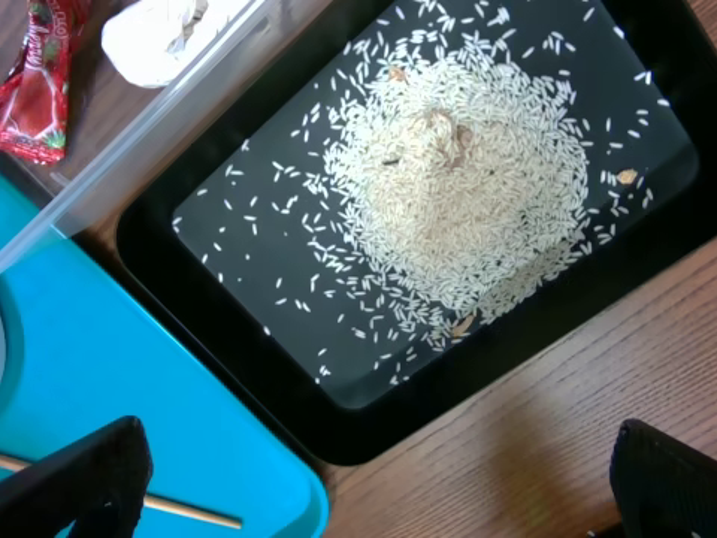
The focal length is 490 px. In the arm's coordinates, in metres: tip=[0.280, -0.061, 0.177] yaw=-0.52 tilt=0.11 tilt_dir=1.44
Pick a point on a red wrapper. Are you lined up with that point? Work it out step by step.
Red wrapper: at (15, 120)
Spot straight below the gripper: (394, 224)
Offset right in the image ≈ -0.199 m
Offset up in the image ≈ 0.056 m
Image right, in the arm's axes = (cos(yaw), sin(yaw)) = (cos(-0.52), sin(-0.52)) = (0.868, -0.497)
Image up, in the arm's axes = (-sin(yaw), cos(yaw)) = (0.497, 0.868)
Move = offset right × image right + offset up × image up = -0.199 × (0.868, -0.497) + 0.056 × (0.497, 0.868) = (-0.145, 0.148) m
Target = tip + move = (0.280, -0.061) + (-0.145, 0.148) = (0.135, 0.087) m
Length of the move = √((-0.145)² + 0.148²) = 0.207 m
Lined up (within 0.02 m)? 0.207 ≥ 0.02, so no
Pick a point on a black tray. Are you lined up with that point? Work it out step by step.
Black tray: at (350, 417)
Spot straight below the gripper: (394, 224)
Offset right in the image ≈ -0.027 m
Offset up in the image ≈ -0.126 m
Image right, in the arm's axes = (cos(yaw), sin(yaw)) = (cos(-0.52), sin(-0.52)) = (0.868, -0.497)
Image up, in the arm's axes = (-sin(yaw), cos(yaw)) = (0.497, 0.868)
Move = offset right × image right + offset up × image up = -0.027 × (0.868, -0.497) + (-0.126) × (0.497, 0.868) = (-0.086, -0.096) m
Target = tip + move = (0.280, -0.061) + (-0.086, -0.096) = (0.194, -0.157) m
Length of the move = √((-0.086)² + (-0.096)²) = 0.129 m
Lined up (within 0.02 m)? 0.129 ≥ 0.02, so no
